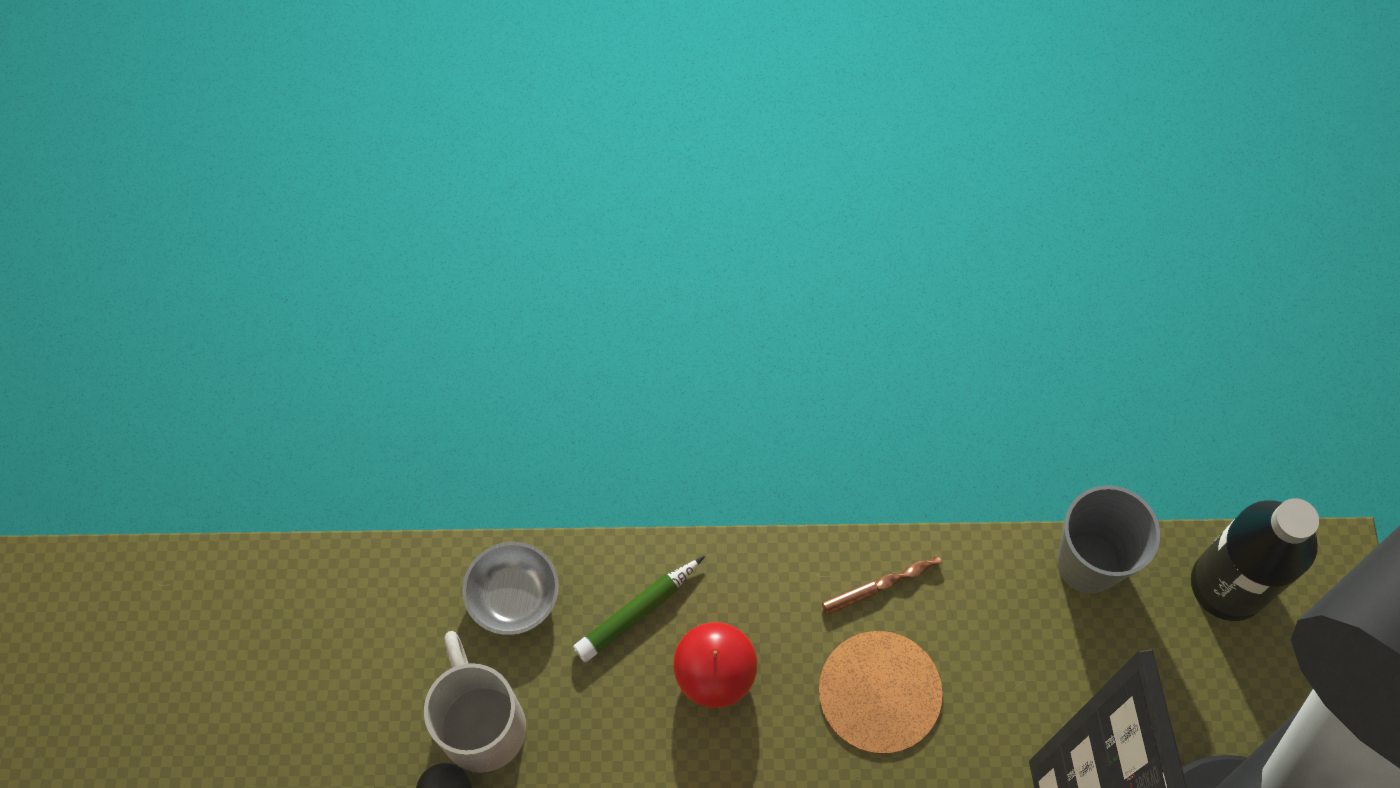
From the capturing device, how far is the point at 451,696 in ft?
4.042

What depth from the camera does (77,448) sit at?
2075 mm

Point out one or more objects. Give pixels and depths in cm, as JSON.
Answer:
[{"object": "coaster", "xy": [880, 692], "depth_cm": 124.8}, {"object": "mug", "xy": [474, 713], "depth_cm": 124.5}]

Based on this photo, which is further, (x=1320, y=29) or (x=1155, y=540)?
(x=1320, y=29)

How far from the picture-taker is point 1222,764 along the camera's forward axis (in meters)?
1.193

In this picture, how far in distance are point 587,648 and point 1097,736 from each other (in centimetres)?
44.2

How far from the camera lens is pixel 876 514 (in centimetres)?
202.7

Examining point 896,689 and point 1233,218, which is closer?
point 896,689

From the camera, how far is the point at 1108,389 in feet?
6.867

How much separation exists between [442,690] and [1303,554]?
0.650 metres

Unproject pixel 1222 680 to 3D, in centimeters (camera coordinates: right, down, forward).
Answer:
(41.6, 22.8, 125.4)

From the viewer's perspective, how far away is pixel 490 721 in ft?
4.076

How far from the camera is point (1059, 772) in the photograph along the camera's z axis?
1067 mm

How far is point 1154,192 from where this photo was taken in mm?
2212

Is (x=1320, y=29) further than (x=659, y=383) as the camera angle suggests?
Yes

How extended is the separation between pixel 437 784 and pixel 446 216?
116.8cm

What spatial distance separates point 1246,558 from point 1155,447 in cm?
91.1

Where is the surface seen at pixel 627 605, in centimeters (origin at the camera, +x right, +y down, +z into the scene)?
(-5.8, 17.0, 126.8)
